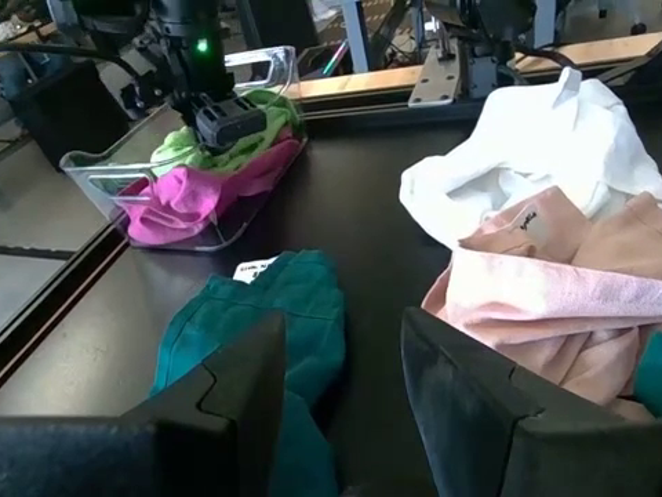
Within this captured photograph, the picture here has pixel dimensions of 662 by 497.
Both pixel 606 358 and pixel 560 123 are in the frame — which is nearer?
pixel 606 358

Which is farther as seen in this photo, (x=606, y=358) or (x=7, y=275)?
(x=7, y=275)

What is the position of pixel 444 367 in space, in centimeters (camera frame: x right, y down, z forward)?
(2.0, 2.1, 8.1)

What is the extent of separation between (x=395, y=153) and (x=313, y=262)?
0.19 meters

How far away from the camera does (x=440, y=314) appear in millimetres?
254

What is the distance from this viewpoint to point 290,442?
0.22 m

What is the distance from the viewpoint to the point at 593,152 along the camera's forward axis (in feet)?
1.05

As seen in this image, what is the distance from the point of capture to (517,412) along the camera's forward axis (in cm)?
6.1

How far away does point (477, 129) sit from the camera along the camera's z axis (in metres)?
0.40

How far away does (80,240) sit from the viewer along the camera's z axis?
2.36 metres

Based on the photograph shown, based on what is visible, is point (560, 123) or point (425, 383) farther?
point (560, 123)

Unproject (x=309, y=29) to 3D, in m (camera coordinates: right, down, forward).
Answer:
(-0.166, -1.652, 3.374)

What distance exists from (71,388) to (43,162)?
3.92m

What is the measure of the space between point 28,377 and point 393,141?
1.393 feet

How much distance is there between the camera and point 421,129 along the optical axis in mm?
511

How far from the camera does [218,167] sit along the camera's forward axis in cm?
40.9

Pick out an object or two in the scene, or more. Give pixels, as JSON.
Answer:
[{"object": "teal towel", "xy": [264, 318]}]

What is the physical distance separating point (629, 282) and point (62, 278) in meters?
0.47
